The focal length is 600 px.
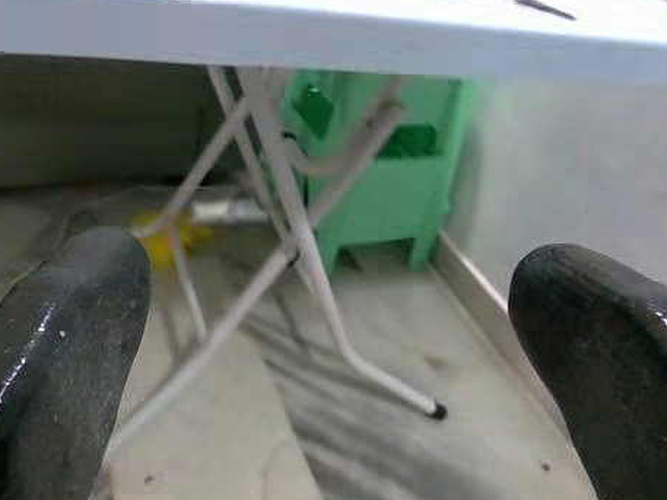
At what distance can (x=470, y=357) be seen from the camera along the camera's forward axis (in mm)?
1201

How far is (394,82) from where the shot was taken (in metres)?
0.742

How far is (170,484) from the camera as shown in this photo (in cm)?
85.3

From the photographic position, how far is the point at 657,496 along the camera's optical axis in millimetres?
73

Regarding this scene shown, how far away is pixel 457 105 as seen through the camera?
3.751 ft

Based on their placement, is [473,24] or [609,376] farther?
[473,24]

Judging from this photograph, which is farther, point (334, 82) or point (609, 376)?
point (334, 82)

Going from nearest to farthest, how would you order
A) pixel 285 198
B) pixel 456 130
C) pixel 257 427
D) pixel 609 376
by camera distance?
1. pixel 609 376
2. pixel 285 198
3. pixel 257 427
4. pixel 456 130

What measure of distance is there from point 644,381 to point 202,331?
0.972 m

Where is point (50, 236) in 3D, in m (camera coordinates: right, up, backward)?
(-0.574, 0.025, -1.156)

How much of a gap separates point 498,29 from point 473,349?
2.962ft

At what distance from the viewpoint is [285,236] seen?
0.808 metres

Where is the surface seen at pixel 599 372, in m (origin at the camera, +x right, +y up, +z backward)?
(0.035, -0.016, -0.082)

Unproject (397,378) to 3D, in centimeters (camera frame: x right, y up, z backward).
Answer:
(11.5, -23.4, -111.0)

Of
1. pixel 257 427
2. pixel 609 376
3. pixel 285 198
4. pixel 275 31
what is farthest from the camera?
pixel 257 427

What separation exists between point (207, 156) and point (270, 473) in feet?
1.734

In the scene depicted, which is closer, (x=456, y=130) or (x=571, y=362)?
(x=571, y=362)

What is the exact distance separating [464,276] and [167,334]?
0.644 m

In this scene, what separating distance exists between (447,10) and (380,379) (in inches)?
27.83

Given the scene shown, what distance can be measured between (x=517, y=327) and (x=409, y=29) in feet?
1.038

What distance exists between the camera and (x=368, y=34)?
0.368 meters

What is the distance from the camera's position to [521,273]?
0.103m

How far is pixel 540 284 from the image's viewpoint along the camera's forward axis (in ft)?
0.319
